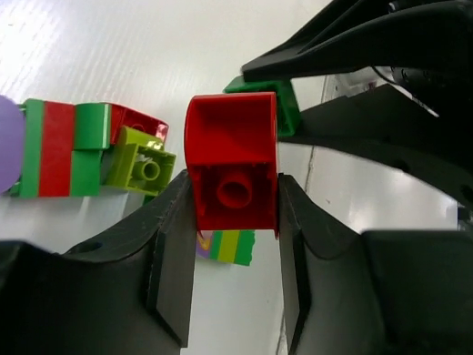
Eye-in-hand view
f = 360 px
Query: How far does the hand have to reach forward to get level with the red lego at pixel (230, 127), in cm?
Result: 0.6 centimeters
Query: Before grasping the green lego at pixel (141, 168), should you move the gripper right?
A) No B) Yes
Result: A)
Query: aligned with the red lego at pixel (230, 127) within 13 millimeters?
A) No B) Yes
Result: A)
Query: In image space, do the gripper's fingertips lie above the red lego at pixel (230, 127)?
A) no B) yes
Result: A)
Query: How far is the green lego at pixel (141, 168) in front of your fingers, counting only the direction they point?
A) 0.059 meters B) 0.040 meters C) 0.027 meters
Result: A)
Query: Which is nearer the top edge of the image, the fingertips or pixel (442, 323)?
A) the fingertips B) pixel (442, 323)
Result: A)
